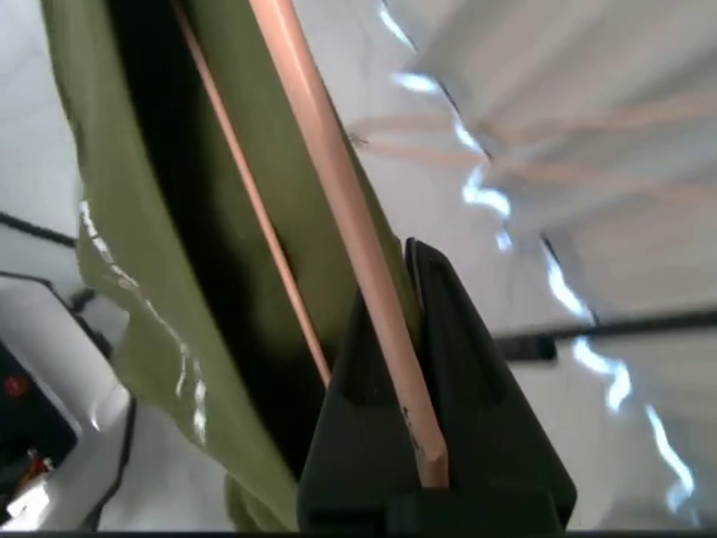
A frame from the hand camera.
estimated depth of the surface at column 637, row 468 (feet): 4.7
d_depth(the surface at column 584, row 265, the surface at column 26, row 414) (feet): 1.6
the surface at column 429, row 162 vs the surface at column 38, row 384 farther: surface at column 429, row 162
Distance (the surface at column 526, row 114, the surface at column 38, row 384) (feet): 3.9
depth to the surface at column 526, row 114 (feet): 4.0
distance the surface at column 584, row 265 to the surface at column 637, row 468 (feet): 2.2
camera range to the surface at column 635, row 206 (feet): 3.6
